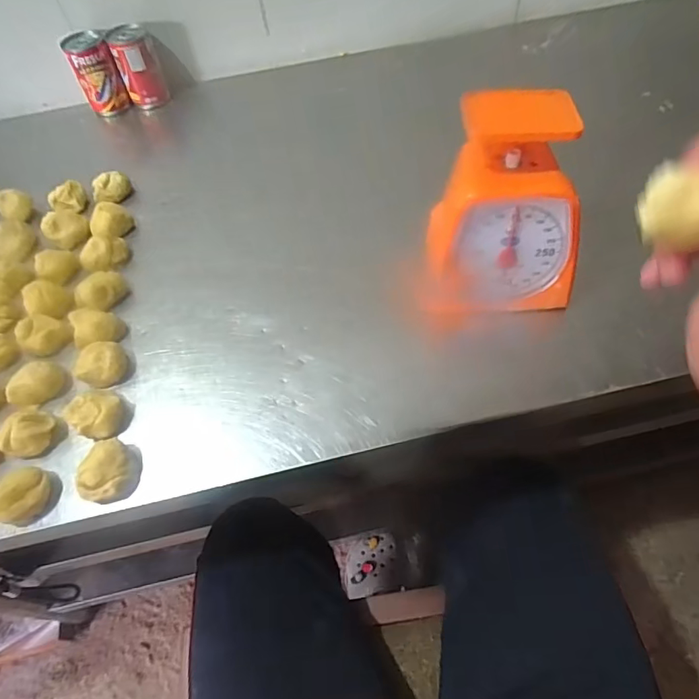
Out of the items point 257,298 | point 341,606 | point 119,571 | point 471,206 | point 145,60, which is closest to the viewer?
point 471,206

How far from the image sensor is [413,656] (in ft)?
1.876

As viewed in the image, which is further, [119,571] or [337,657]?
[119,571]

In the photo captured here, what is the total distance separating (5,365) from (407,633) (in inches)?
20.89

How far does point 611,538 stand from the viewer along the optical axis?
3.517ft

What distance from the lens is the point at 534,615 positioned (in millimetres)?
494

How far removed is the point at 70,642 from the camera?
1027 millimetres

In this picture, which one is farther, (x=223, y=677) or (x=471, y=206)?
(x=223, y=677)

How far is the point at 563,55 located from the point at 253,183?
46.5cm

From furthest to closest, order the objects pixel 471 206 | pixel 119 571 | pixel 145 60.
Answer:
1. pixel 119 571
2. pixel 145 60
3. pixel 471 206

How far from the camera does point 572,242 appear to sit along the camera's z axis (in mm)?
392

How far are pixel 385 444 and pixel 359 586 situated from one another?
716 millimetres

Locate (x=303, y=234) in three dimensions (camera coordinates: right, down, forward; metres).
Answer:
(-0.051, -0.126, 0.537)

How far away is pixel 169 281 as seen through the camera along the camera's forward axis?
1.644 ft

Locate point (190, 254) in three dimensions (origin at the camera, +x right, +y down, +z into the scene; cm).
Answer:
(-16.9, -10.1, 52.0)

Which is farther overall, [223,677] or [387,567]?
[387,567]

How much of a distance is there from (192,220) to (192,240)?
0.108ft

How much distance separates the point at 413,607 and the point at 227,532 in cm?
55.0

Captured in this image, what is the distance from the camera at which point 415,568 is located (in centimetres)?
99.6

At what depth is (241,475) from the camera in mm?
394

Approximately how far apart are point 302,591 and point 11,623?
730 mm

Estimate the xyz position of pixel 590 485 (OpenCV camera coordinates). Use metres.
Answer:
(0.548, 0.310, 1.113)

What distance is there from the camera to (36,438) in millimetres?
389
